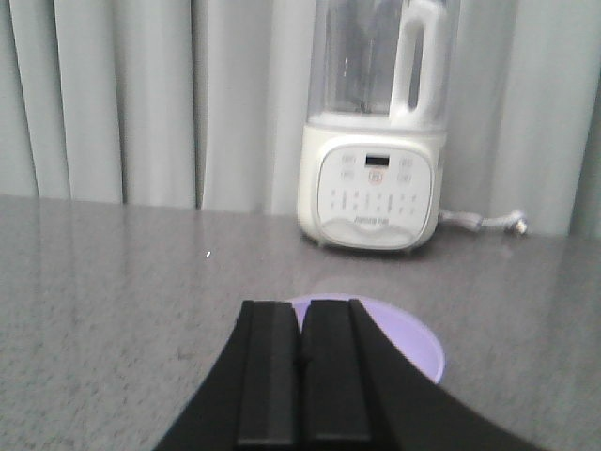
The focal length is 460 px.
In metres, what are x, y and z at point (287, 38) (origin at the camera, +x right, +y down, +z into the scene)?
(-0.018, -0.275, 0.742)

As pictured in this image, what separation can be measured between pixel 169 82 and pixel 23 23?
0.803 ft

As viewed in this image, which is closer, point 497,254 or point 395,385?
point 395,385

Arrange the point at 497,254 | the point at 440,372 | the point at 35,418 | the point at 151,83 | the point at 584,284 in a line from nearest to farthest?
the point at 440,372 → the point at 35,418 → the point at 584,284 → the point at 497,254 → the point at 151,83

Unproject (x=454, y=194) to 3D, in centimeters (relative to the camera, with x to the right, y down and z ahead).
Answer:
(26.4, -2.9, 79.5)

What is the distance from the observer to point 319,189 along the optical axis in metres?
0.612

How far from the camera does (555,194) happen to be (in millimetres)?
777

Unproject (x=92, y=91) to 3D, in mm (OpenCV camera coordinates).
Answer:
(-343, -199, 779)

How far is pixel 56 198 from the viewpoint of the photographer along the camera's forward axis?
0.843 m

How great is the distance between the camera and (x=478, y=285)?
57.4 cm

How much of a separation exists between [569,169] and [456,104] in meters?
0.210

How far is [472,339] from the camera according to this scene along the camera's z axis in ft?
1.481

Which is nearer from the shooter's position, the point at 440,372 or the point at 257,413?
the point at 257,413

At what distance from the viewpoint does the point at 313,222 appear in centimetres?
63.8

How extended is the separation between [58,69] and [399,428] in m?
0.870

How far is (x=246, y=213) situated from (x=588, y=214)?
581mm

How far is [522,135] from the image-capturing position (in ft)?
2.518

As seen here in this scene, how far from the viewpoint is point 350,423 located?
2.87 inches

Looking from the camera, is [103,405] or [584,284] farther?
[584,284]

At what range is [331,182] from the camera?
0.606 m

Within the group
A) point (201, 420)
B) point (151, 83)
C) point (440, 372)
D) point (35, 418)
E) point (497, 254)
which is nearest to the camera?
point (201, 420)

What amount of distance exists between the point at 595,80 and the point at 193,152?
0.651 meters

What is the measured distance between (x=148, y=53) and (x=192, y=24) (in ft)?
0.280
